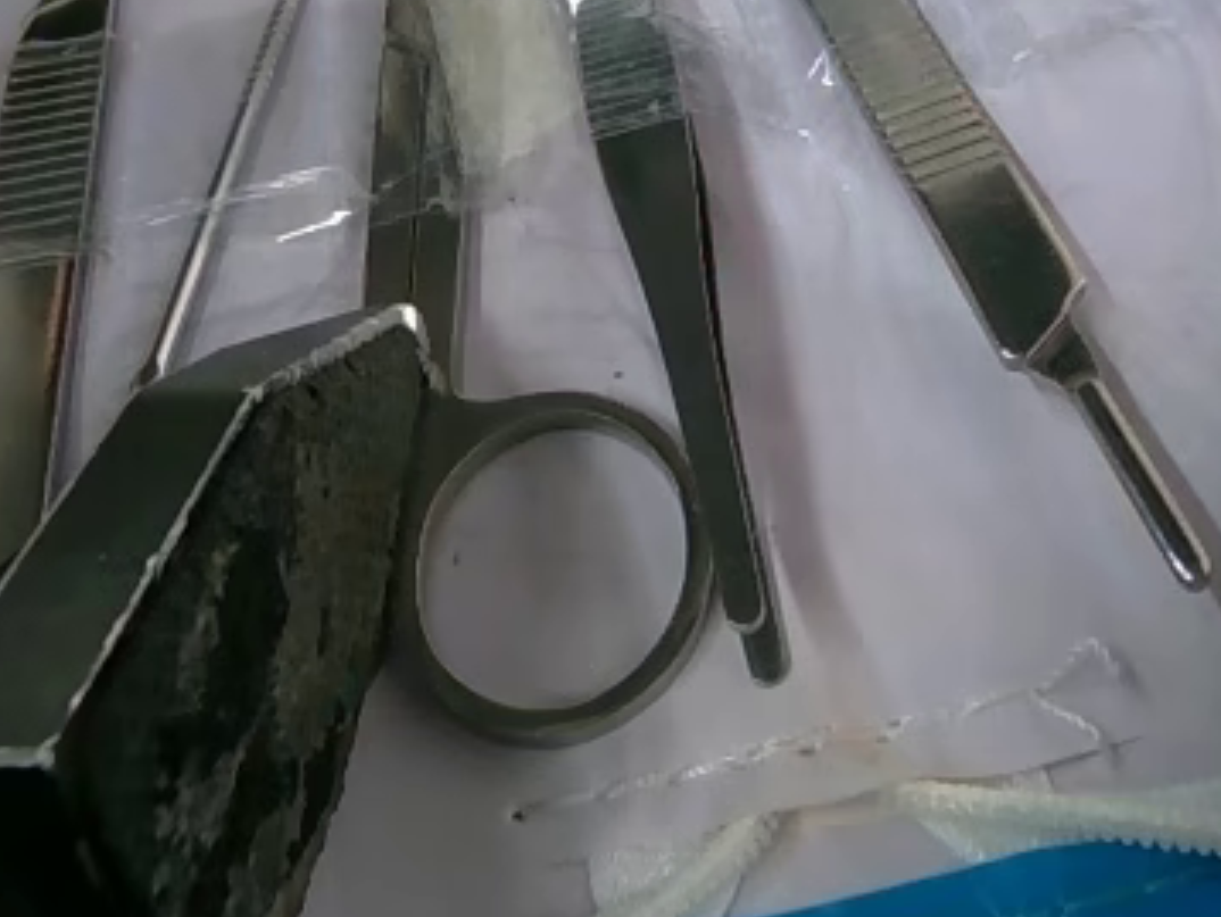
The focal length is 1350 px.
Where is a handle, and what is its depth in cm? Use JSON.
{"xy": [462, 434], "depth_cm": 10.5}
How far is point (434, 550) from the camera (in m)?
0.10
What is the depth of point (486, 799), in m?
0.09
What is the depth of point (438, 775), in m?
0.09
